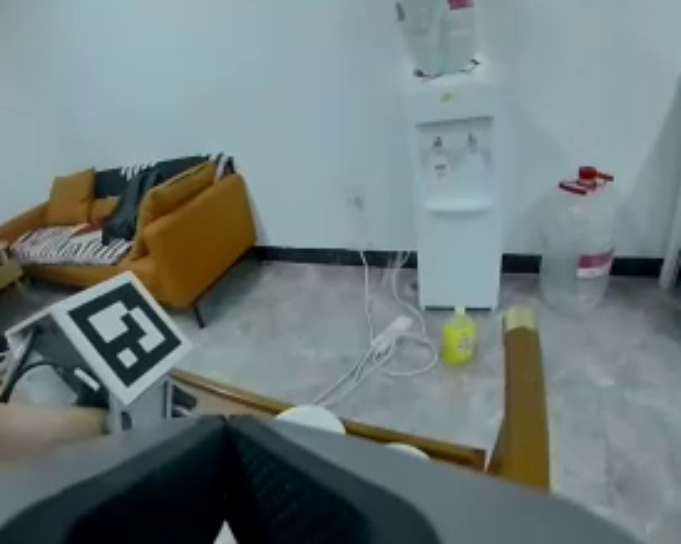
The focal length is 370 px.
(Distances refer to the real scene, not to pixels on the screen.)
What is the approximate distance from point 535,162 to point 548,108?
0.206m

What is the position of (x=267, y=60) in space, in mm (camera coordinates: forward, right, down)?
(1442, -276, -904)

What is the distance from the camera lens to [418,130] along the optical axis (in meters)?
1.187

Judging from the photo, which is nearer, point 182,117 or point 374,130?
point 374,130

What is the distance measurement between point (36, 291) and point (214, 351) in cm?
154.9

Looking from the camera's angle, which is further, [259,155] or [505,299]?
[259,155]

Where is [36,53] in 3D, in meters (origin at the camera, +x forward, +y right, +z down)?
(1.651, -1.895, -1.440)

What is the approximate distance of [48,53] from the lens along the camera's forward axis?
64.53 inches

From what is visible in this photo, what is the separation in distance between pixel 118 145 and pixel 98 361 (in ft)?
7.422

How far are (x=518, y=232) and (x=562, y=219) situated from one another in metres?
0.262

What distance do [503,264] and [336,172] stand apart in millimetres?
819

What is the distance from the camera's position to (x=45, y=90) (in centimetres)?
179.4

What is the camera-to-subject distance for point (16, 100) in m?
1.886

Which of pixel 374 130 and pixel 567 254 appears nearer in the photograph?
pixel 567 254

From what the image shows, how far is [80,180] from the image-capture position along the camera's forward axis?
78.30 inches

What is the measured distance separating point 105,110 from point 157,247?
116.0 centimetres

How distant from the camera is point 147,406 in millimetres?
170

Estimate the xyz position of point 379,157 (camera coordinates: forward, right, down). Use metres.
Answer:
(1.563, 0.172, -0.472)

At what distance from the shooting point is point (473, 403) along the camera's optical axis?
1158mm

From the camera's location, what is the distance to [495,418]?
1.102 metres

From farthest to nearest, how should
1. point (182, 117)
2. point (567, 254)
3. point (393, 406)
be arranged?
point (182, 117), point (567, 254), point (393, 406)

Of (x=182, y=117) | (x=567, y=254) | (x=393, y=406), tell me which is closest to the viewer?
(x=393, y=406)

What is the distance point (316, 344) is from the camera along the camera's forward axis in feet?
4.768
